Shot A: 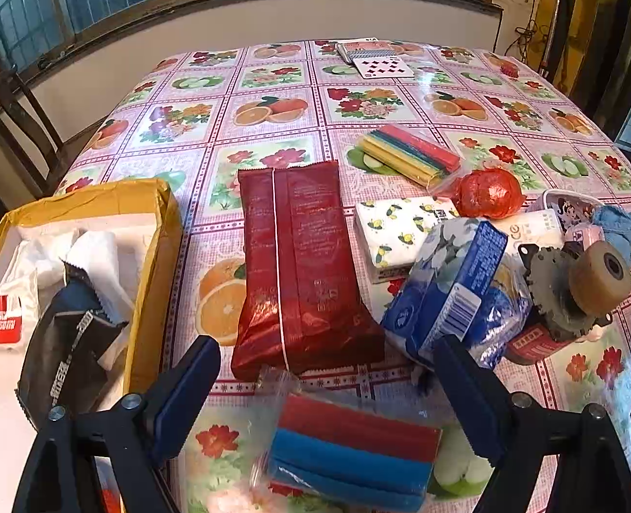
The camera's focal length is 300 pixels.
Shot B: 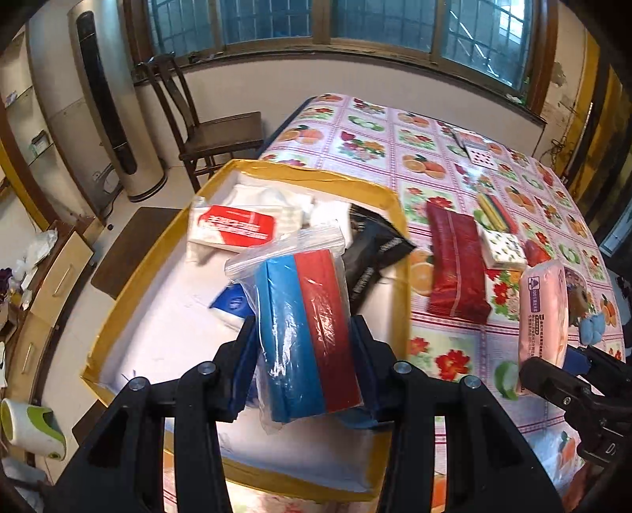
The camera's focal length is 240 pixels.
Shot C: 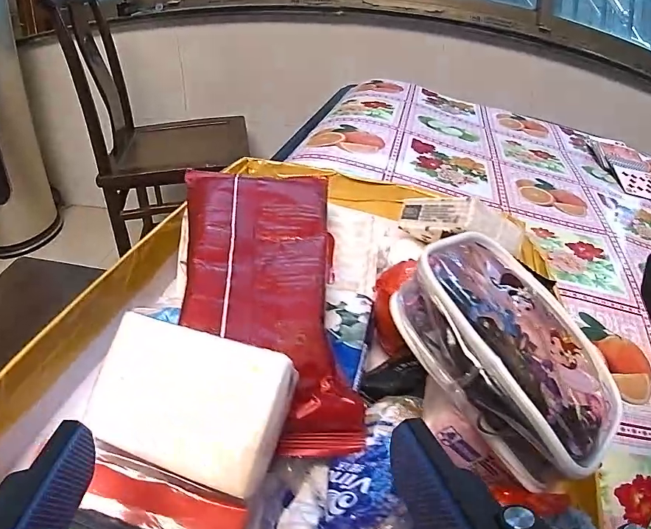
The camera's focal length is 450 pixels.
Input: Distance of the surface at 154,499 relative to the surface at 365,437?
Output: 0.080 metres
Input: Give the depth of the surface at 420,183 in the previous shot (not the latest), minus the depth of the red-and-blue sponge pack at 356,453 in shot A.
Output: 0.241 metres
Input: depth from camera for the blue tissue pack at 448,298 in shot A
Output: 0.117 metres
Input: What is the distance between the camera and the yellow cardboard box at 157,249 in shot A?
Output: 0.164 metres
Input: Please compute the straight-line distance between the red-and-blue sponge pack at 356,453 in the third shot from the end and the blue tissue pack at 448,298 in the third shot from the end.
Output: 0.084 metres
